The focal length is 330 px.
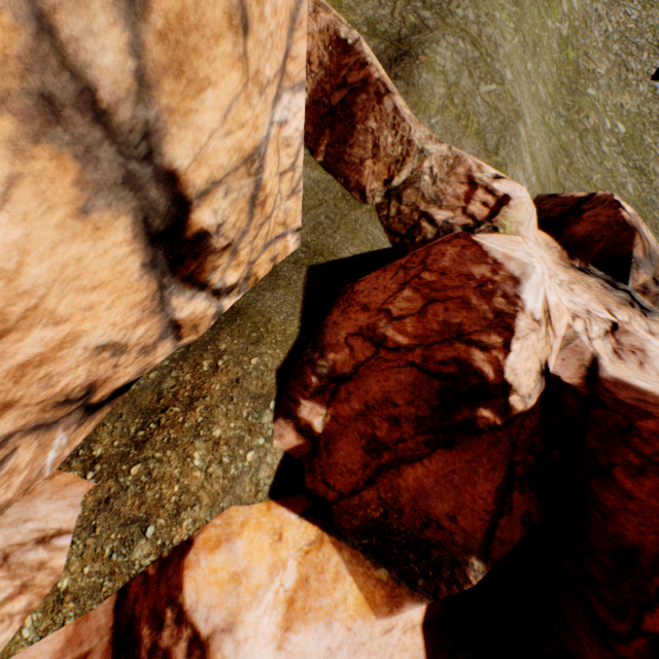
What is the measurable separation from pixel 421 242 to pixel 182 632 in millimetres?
11026

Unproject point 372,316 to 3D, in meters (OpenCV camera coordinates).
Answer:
(1.06, -0.32, 8.20)

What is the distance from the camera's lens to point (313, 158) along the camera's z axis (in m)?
12.1

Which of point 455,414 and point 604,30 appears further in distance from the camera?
point 604,30

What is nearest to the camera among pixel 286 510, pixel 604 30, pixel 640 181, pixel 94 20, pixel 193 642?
pixel 94 20

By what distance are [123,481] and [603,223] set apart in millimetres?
17914

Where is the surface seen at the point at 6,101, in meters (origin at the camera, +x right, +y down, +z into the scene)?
(-2.36, -1.67, 2.41)

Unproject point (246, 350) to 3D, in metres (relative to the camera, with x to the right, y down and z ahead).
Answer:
(-2.08, 0.53, 8.25)

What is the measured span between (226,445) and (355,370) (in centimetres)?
325

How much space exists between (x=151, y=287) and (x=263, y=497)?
4766 millimetres

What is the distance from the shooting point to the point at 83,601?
5410 millimetres

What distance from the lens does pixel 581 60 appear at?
84.3 feet

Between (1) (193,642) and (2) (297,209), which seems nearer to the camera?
(1) (193,642)

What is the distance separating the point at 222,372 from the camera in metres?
7.83

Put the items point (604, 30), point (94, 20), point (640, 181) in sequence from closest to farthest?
1. point (94, 20)
2. point (640, 181)
3. point (604, 30)

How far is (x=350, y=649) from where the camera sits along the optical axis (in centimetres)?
549

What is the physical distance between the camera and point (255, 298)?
920cm

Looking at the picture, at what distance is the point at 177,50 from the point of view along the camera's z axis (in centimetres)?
331

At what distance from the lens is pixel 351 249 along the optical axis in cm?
1070

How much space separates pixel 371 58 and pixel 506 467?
46.0 feet

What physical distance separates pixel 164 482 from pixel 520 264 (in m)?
8.88

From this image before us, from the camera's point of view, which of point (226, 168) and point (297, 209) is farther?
point (297, 209)

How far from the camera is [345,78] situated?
12.3 metres
